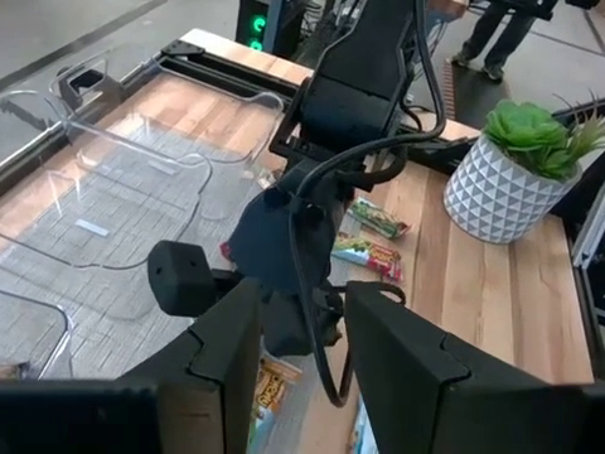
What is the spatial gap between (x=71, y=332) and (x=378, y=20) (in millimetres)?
379

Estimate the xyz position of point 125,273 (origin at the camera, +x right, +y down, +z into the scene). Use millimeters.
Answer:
(-193, 50, 431)

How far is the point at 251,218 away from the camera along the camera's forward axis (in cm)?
25.5

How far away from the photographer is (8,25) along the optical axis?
2303 mm

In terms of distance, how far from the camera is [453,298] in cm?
52.8

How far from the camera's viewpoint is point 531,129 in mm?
538

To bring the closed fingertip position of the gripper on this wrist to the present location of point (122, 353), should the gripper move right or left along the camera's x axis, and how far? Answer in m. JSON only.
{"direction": "left", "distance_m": 0.173}

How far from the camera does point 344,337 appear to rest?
1.465 feet

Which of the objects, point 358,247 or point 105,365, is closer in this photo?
point 105,365

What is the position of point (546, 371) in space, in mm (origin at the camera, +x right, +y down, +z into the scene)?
(281, 167, 488)

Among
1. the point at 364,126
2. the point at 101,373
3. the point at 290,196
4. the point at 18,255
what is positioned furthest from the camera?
the point at 18,255

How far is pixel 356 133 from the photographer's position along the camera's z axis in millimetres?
292

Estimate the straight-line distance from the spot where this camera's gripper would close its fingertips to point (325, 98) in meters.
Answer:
0.216

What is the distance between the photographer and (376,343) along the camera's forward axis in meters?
0.086

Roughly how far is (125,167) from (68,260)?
0.546ft

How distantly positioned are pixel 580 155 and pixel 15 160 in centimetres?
71.8

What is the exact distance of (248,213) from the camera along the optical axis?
0.255 m

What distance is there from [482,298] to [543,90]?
2.998m

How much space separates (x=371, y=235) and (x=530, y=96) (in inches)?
111.16

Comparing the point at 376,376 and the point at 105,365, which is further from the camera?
the point at 105,365

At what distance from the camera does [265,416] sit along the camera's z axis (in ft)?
1.216

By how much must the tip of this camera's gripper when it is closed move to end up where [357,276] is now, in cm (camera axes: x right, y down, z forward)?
(6.5, 4.2, 40.2)

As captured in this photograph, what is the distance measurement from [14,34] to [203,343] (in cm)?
298.1

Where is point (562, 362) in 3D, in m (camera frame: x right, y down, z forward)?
(0.308, 0.161, 0.503)

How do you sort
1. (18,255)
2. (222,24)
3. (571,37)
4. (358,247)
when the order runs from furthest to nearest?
(571,37) > (222,24) > (358,247) > (18,255)

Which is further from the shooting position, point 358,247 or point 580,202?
point 580,202

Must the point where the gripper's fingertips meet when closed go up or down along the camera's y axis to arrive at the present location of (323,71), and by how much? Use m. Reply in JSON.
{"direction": "up", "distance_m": 0.134}
